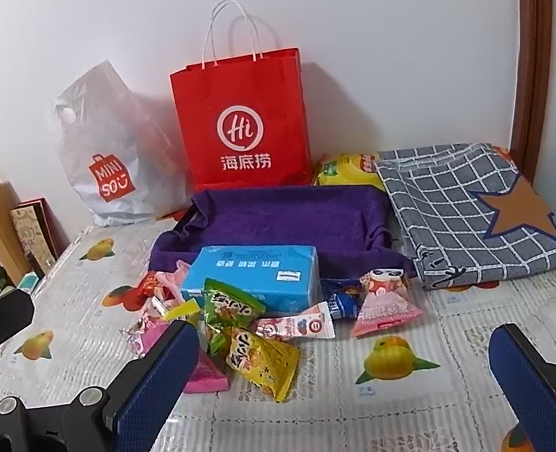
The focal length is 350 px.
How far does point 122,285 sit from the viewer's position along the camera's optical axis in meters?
0.51

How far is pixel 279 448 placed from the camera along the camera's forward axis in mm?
264

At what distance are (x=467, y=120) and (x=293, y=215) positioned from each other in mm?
424

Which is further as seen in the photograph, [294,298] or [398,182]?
[398,182]

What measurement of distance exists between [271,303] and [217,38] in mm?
518

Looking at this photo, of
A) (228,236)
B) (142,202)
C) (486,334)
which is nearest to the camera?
(486,334)

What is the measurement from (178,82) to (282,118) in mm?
198

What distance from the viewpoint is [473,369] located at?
0.29 meters

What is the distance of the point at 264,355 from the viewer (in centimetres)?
31.4

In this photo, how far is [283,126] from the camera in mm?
576

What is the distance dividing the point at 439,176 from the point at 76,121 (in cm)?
67.2

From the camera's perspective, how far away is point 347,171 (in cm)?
63.5

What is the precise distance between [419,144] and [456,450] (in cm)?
60.4

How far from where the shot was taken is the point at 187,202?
0.70 metres

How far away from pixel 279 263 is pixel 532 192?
17.27 inches

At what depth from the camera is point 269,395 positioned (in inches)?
12.17

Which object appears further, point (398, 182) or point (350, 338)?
point (398, 182)

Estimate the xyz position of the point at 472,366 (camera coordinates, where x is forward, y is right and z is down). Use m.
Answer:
(0.290, 0.193, 0.146)

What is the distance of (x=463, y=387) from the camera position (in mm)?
272

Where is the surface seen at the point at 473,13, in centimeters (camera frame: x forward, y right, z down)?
(50.2, 36.3, -42.5)

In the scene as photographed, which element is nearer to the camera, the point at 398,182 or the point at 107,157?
the point at 398,182

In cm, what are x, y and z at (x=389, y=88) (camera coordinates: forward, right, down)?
(62.2, 21.3, -27.5)

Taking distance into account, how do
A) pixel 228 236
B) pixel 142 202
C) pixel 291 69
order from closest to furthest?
pixel 291 69 → pixel 228 236 → pixel 142 202
